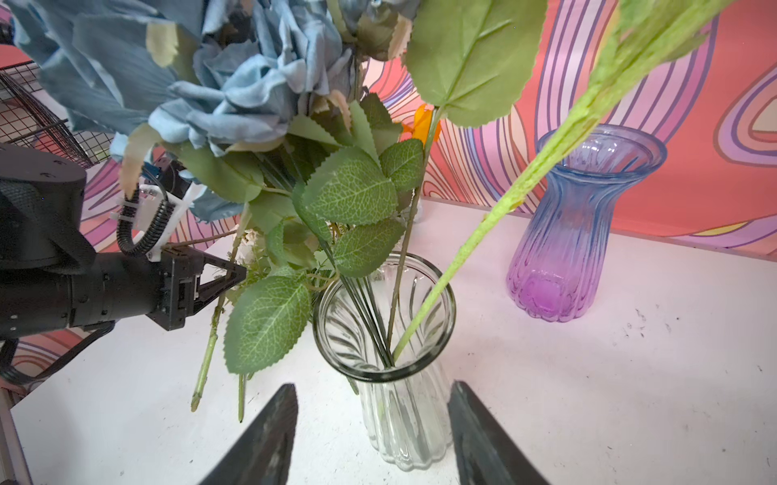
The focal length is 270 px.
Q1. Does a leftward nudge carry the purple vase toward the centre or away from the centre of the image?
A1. toward the centre

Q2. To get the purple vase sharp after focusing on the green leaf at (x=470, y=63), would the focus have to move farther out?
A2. yes

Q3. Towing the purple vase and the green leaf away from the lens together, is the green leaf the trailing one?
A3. yes

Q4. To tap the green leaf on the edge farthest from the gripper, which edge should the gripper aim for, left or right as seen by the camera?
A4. right

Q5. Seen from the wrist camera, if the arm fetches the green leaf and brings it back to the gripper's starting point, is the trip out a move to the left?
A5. no

